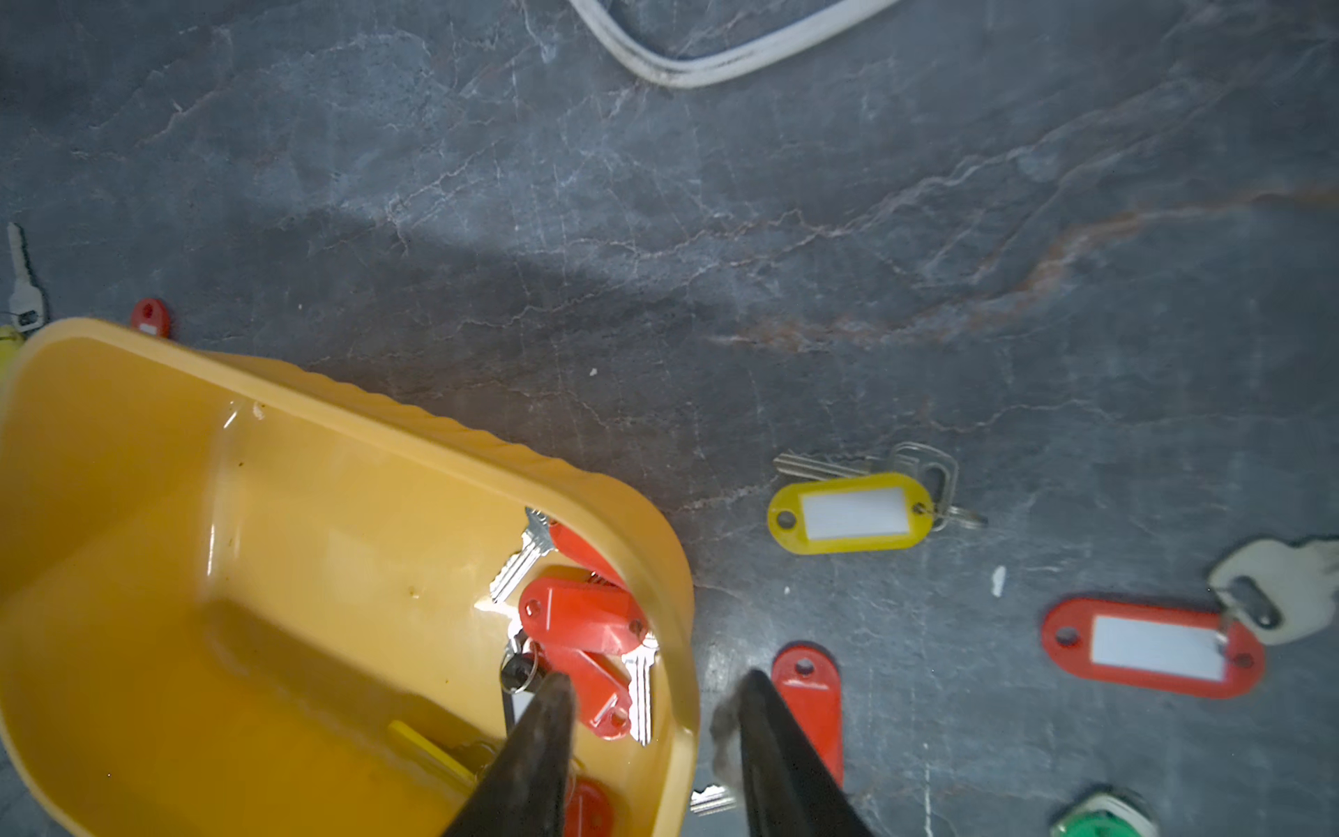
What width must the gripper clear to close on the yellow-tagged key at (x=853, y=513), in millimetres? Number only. 22
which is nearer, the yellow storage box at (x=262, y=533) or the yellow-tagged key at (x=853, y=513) yellow-tagged key
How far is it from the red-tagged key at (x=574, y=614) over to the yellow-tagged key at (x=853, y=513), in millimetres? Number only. 100
